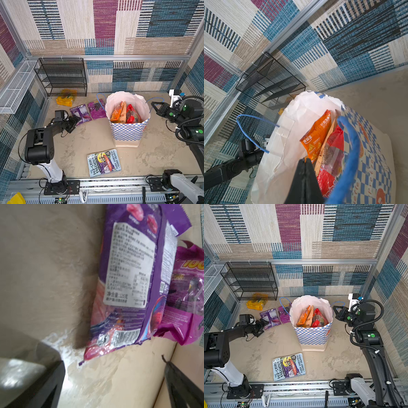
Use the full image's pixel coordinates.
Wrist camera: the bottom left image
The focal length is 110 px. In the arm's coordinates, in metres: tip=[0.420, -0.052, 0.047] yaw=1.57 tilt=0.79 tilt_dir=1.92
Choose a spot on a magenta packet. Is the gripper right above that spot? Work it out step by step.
Magenta packet: at (194, 292)
Spot straight below the gripper: (91, 350)
Offset right in the picture ~ 0.144 m
Offset up in the picture ~ 0.047 m
Picture right, in the arm's axes = (cos(yaw), sin(yaw)) = (cos(1.57), sin(1.57)) = (0.001, 1.000)
Picture up, in the arm's axes = (-sin(yaw), cos(yaw)) = (-1.000, 0.001)
Move = offset right * picture right + offset up * picture up = 0.144 * (0.001, 1.000) + 0.047 * (-1.000, 0.001) = (-0.047, 0.144) m
Goal = tip + move = (0.420, -0.052) + (-0.047, 0.144) = (0.373, 0.092) m
Length of the move = sqrt((-0.047)**2 + 0.144**2) = 0.151 m
Lined up (within 0.02 m)? 0.151 >= 0.02, so no
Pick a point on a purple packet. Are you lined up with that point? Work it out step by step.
Purple packet: at (131, 275)
Spot straight below the gripper: (91, 350)
Offset right in the picture ~ 0.020 m
Offset up in the picture ~ 0.070 m
Picture right, in the arm's axes = (cos(yaw), sin(yaw)) = (cos(1.57), sin(1.57)) = (0.001, 1.000)
Picture up, in the arm's axes = (-sin(yaw), cos(yaw)) = (-1.000, 0.001)
Move = offset right * picture right + offset up * picture up = 0.020 * (0.001, 1.000) + 0.070 * (-1.000, 0.001) = (-0.070, 0.020) m
Goal = tip + move = (0.420, -0.052) + (-0.070, 0.020) = (0.350, -0.032) m
Length of the move = sqrt((-0.070)**2 + 0.020**2) = 0.073 m
Lined up (within 0.02 m)? 0.073 >= 0.02, so no
